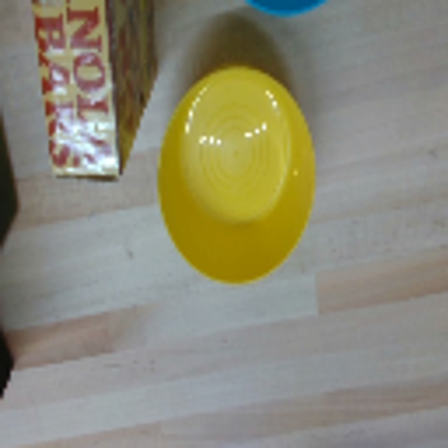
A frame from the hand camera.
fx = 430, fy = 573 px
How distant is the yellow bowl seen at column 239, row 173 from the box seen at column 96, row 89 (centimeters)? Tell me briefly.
Close to 16.0 centimetres.
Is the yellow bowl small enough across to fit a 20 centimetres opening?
Yep.
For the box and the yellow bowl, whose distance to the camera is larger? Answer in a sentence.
The more distant is the yellow bowl.
